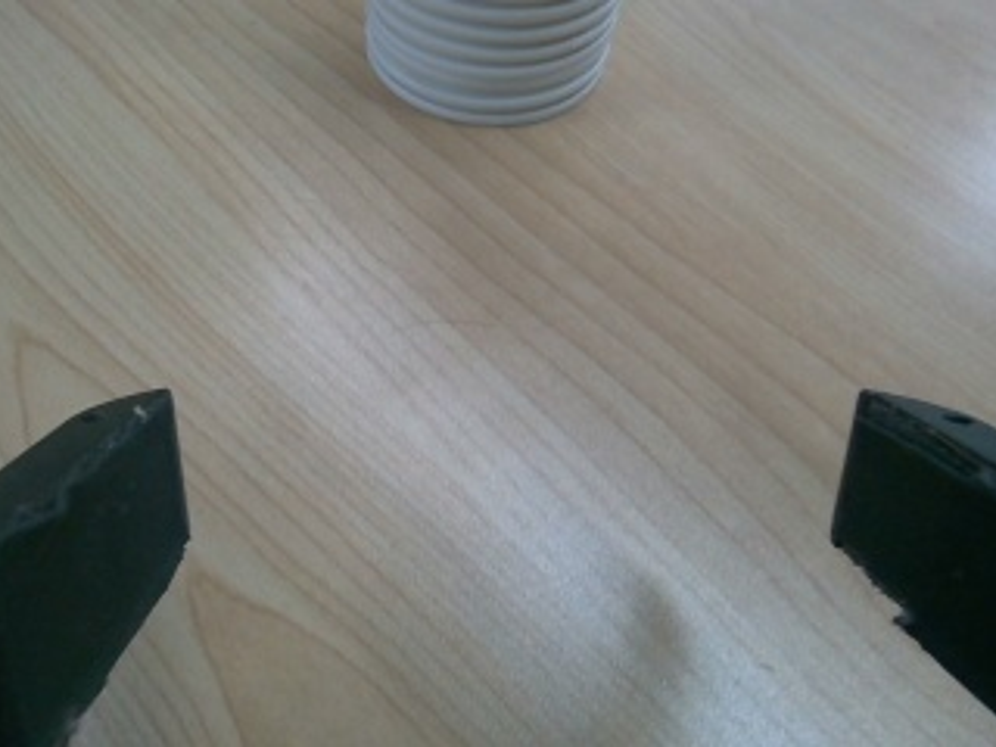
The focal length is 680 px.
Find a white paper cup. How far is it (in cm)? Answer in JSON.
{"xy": [487, 60], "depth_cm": 17.3}
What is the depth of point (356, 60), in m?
0.20
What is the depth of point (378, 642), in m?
0.12
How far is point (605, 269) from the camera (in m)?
0.17
